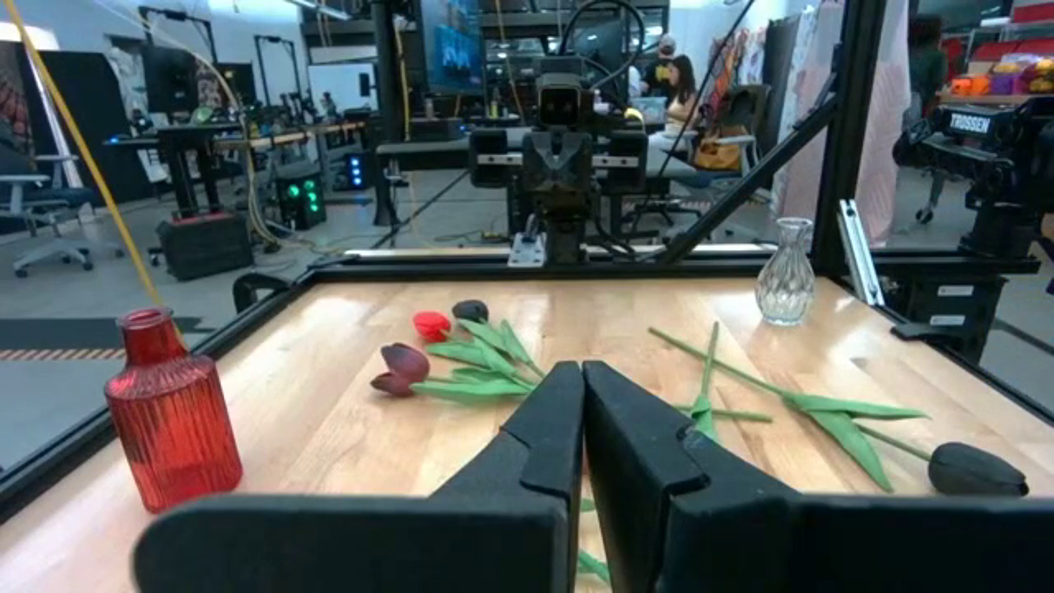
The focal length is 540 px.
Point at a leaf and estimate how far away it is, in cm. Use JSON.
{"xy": [835, 422], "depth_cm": 39.3}
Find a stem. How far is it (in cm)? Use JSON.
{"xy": [886, 438], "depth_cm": 38.3}
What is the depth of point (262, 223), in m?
4.18
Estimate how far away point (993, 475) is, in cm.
31.1
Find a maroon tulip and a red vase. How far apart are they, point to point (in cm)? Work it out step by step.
Maroon tulip: at (407, 363), depth ≈ 46.5 cm
Red vase: at (167, 402), depth ≈ 31.6 cm
Difference in the image plane ≈ 11.0 cm
Depth difference = 46.5 − 31.6 = 14.9 cm
Total distance = √(difference in the image plane² + depth difference²) = √(11.0² + 14.9²) = 18.5 cm
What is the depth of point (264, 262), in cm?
391.9
